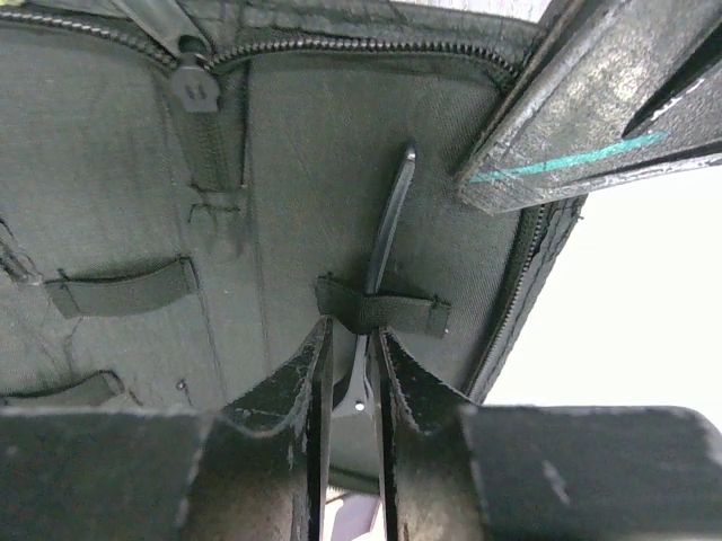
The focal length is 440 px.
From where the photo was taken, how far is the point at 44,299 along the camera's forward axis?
0.166 m

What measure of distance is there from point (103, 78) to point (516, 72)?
0.342ft

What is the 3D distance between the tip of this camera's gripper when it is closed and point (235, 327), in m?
0.055

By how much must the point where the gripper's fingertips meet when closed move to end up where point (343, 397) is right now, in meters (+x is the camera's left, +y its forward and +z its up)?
(0.004, 0.018, -0.027)

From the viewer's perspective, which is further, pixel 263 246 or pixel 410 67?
pixel 263 246

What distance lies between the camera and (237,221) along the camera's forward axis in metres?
0.141

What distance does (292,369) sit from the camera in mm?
103

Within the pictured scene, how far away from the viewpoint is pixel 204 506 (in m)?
0.040

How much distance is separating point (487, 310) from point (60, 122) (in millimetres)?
141

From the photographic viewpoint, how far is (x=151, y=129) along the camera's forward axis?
12.4cm

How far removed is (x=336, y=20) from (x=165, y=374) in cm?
16.6

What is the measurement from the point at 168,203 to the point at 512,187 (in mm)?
103

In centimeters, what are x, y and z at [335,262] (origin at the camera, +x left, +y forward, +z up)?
(0.8, 14.6, 0.3)

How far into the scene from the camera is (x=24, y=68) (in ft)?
0.370

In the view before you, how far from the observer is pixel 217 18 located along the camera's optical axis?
0.102m

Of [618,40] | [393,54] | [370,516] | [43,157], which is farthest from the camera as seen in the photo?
[370,516]

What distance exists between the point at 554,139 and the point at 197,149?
3.68 inches

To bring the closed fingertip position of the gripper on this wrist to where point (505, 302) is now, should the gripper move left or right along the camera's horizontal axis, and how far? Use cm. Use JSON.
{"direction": "right", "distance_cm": 5.0}

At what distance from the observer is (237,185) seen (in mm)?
133

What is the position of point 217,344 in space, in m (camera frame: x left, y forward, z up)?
(0.059, 0.184, -0.030)

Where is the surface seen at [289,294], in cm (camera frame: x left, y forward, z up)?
(2.5, 15.9, -0.8)

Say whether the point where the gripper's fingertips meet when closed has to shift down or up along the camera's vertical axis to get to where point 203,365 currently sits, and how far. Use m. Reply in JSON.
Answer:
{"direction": "down", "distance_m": 0.021}

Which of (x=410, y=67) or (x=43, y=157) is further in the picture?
(x=43, y=157)

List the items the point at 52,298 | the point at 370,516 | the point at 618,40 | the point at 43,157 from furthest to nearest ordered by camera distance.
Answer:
the point at 370,516 → the point at 52,298 → the point at 43,157 → the point at 618,40

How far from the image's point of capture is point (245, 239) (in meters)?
0.146

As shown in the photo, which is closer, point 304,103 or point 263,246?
point 304,103

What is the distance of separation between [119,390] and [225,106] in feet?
0.508
